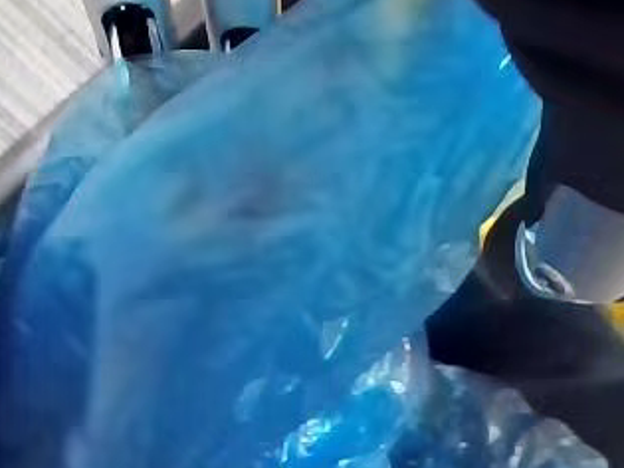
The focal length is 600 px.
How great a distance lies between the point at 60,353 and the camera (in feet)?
0.443

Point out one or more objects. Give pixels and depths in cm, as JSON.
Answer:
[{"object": "blue bag", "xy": [256, 262], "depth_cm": 12.2}]

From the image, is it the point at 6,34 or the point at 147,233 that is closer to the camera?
the point at 147,233

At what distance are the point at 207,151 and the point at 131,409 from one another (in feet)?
0.204

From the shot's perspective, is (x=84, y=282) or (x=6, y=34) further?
(x=6, y=34)

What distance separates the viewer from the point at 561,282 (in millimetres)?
113

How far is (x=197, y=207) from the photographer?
0.114 metres

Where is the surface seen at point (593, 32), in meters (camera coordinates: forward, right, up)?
(0.057, 0.029, 0.020)

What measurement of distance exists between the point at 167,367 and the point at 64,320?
2.3cm

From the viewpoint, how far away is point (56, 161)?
0.442 ft

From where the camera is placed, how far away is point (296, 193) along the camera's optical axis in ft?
0.362

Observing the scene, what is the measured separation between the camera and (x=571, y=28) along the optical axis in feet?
0.191

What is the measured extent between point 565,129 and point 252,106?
5.3 centimetres

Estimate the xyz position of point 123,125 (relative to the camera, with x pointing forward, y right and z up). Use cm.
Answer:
(12.9, -4.0, 2.3)

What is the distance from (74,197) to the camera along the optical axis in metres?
0.125

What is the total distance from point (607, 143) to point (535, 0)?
0.023 metres

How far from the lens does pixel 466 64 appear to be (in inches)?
3.67

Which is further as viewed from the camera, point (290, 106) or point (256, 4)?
point (256, 4)
